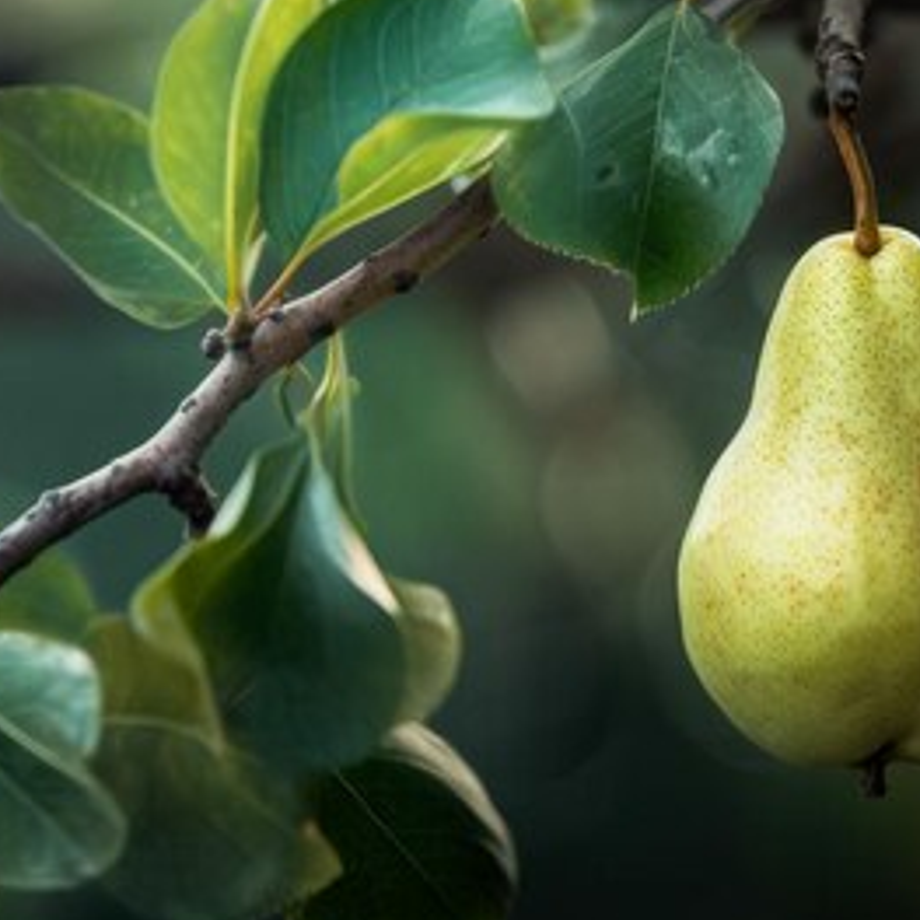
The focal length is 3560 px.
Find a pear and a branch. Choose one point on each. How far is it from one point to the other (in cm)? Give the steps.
Pear: at (876, 529), depth ≈ 65.9 cm
Branch: at (201, 411), depth ≈ 63.7 cm
Difference in the image plane ≈ 12.6 cm
Depth difference = 65.9 − 63.7 = 2.2 cm
Total distance = √(difference in the image plane² + depth difference²) = √(12.6² + 2.2²) = 12.8 cm
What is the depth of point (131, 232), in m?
0.682
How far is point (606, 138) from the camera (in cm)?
65.1
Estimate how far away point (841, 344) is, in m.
0.699
